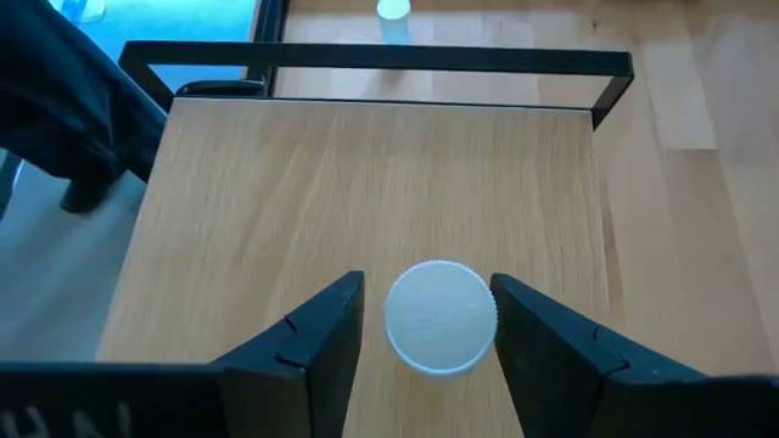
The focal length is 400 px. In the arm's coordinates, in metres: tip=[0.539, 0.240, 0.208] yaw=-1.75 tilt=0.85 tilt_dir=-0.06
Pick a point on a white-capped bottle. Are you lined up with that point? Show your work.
White-capped bottle: pixel (441, 316)
Where the gripper would land if lowered vertically: (429, 291)
Offset right in the image ≈ 0.003 m
Offset up in the image ≈ -0.008 m
Image right, in the arm's axes = (cos(yaw), sin(yaw)) = (cos(-1.75), sin(-1.75)) = (-0.178, -0.984)
Image up, in the arm's axes = (-sin(yaw), cos(yaw)) = (0.984, -0.178)
Move = offset right × image right + offset up × image up = 0.003 × (-0.178, -0.984) + (-0.008) × (0.984, -0.178) = (-0.008, -0.002) m
New position = tip + move = (0.539, 0.240) + (-0.008, -0.002) = (0.531, 0.238) m
Distance to move = √((-0.008)² + (-0.002)²) = 0.008 m
Lined up (within 0.02 m)? 0.008 < 0.02, so yes
